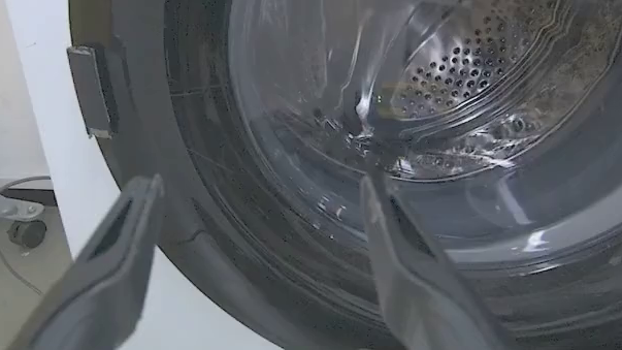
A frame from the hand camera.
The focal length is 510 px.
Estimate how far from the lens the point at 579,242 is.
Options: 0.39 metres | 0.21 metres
0.39 metres
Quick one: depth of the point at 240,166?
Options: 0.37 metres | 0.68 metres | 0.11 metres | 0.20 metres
0.37 metres
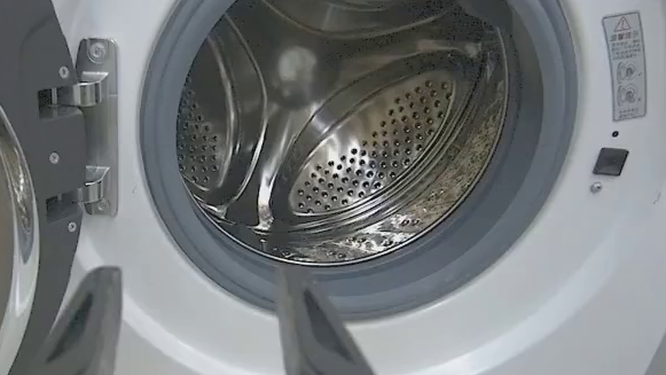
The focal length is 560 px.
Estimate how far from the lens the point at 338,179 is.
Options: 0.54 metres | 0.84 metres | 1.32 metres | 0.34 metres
0.84 metres
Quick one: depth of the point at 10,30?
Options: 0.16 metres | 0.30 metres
0.30 metres
